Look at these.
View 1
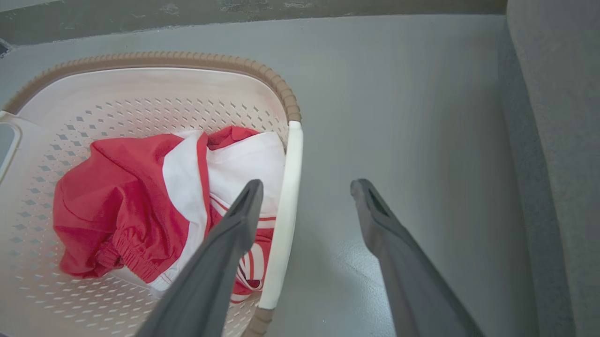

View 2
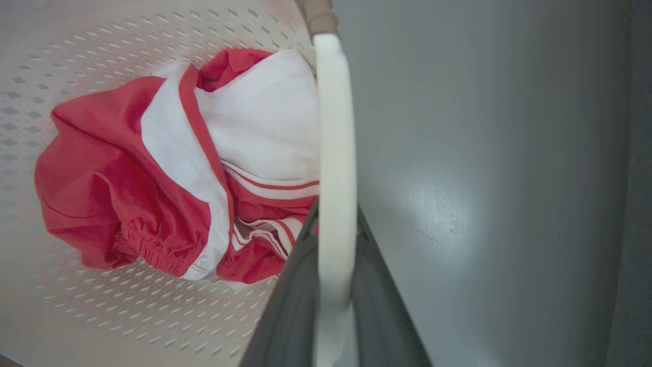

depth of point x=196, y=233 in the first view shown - 9.1 inches
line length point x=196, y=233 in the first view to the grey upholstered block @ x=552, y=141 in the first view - 12.5 inches
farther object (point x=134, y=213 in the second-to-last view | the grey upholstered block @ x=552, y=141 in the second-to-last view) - Point x=134, y=213 in the second-to-last view
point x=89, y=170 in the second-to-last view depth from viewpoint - 9.4 inches
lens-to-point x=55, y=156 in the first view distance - 9.4 inches
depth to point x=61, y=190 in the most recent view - 6.9 inches
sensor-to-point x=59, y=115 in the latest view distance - 7.3 inches
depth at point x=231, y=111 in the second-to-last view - 9.6 inches
